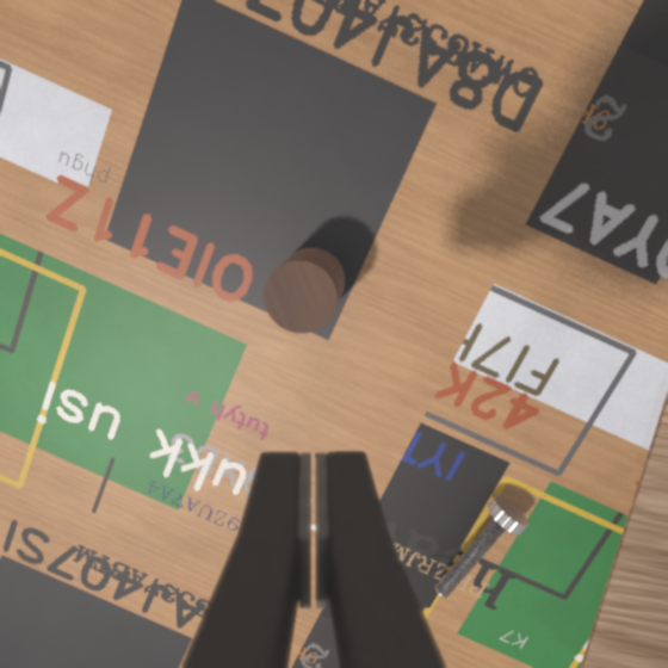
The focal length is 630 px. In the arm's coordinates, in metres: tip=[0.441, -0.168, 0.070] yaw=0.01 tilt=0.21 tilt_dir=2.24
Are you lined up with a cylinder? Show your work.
Cylinder: pixel (304, 290)
Where the gripper would land: (352, 337)
Offset right in the image ≈ -0.013 m
Offset up in the image ≈ 0.022 m
Image right, in the arm's axes = (cos(yaw), sin(yaw)) = (cos(0.01), sin(0.01)) = (1.000, 0.010)
Image up, in the arm's axes = (-sin(yaw), cos(yaw)) = (-0.010, 1.000)
Move = offset right × image right + offset up × image up = -0.013 × (1.000, 0.010) + 0.022 × (-0.010, 1.000) = (-0.013, 0.022) m
New position = tip + move = (0.441, -0.168) + (-0.013, 0.022) = (0.428, -0.146) m
Distance to move = √((-0.013)² + 0.022²) = 0.026 m
Lined up (within 0.02 m)? 0.026 ≥ 0.02, so no
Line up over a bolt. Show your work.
Bolt: pixel (483, 542)
Where the gripper would land: (352, 337)
Offset right in the image ≈ 0.047 m
Offset up in the image ≈ -0.071 m
Image right, in the arm's axes = (cos(yaw), sin(yaw)) = (cos(0.01), sin(0.01)) = (1.000, 0.010)
Image up, in the arm's axes = (-sin(yaw), cos(yaw)) = (-0.010, 1.000)
Move = offset right × image right + offset up × image up = 0.047 × (1.000, 0.010) + (-0.071) × (-0.010, 1.000) = (0.048, -0.071) m
New position = tip + move = (0.441, -0.168) + (0.048, -0.071) = (0.489, -0.239) m
Distance to move = √(0.048² + (-0.071)²) = 0.086 m
Lined up already (within 0.02 m)? 0.086 ≥ 0.02, so no
